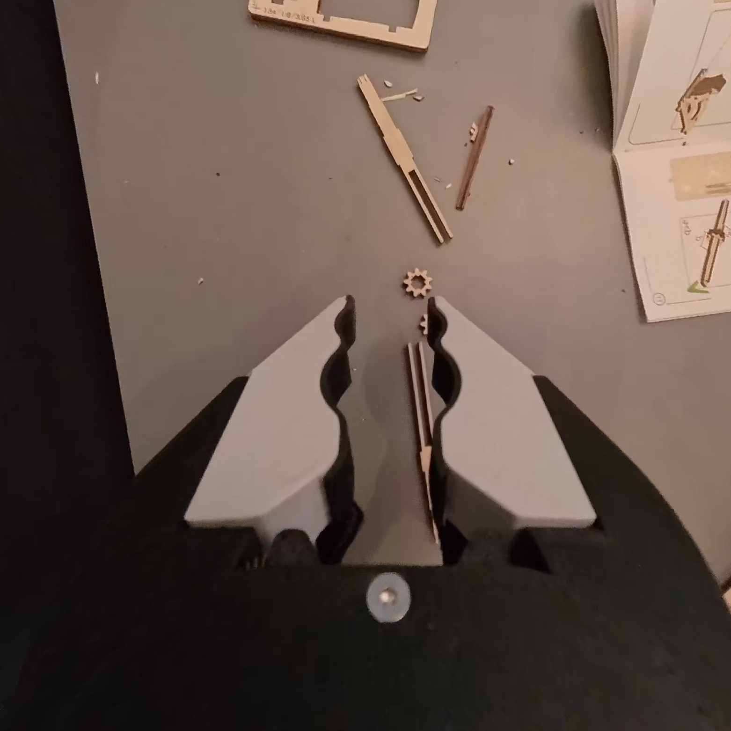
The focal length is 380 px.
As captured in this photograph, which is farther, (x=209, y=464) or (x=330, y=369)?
(x=330, y=369)

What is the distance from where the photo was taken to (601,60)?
0.578ft

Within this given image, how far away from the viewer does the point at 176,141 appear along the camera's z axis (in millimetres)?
183

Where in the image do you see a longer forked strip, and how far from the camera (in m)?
[403,159], 0.175 m

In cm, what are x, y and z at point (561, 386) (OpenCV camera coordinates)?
(9.6, 1.0, 17.9)

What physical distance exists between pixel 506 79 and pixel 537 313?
0.402ft

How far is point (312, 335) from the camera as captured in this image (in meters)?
0.109

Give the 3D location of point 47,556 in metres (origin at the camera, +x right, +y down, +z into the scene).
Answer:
(-0.138, 0.082, 0.184)

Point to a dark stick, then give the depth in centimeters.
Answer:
(475,157), 17.5 centimeters

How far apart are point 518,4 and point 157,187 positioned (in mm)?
207

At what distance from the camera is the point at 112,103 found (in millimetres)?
183

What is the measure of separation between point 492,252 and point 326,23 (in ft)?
0.458

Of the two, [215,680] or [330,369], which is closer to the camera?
[215,680]

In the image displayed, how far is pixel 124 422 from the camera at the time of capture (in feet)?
0.605

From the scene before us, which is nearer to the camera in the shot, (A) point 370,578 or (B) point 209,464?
(A) point 370,578

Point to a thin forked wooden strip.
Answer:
[422, 427]

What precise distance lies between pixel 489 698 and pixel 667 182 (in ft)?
0.754

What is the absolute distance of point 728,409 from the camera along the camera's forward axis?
0.577ft

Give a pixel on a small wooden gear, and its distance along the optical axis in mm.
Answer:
(416,283), 180 mm

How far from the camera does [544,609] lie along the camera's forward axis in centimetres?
5.0

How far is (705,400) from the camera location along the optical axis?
0.176m
